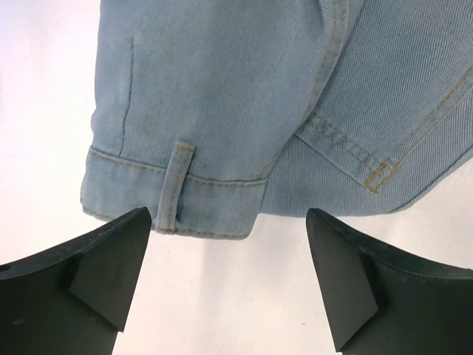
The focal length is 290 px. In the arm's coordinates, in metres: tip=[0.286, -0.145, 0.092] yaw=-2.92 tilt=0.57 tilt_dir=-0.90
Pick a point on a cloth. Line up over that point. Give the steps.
Cloth: pixel (315, 126)
Going straight down, the gripper lands at: (242, 187)
Gap right in the picture ≈ 0.042 m
Gap up in the picture ≈ 0.038 m
Picture right, in the arm's axes = (cos(yaw), sin(yaw)) = (cos(-2.92), sin(-2.92)) = (-0.976, -0.220)
Picture up, in the arm's axes = (-sin(yaw), cos(yaw)) = (0.220, -0.976)
Move = gap right * picture right + gap up * picture up = 0.042 * (-0.976, -0.220) + 0.038 * (0.220, -0.976) = (-0.033, -0.046) m
Goal = tip + move = (0.286, -0.145) + (-0.033, -0.046) = (0.253, -0.191) m
Distance to move = sqrt((-0.033)^2 + (-0.046)^2) = 0.057 m
Lined up before the move (within 0.02 m)? 0.057 >= 0.02, so no
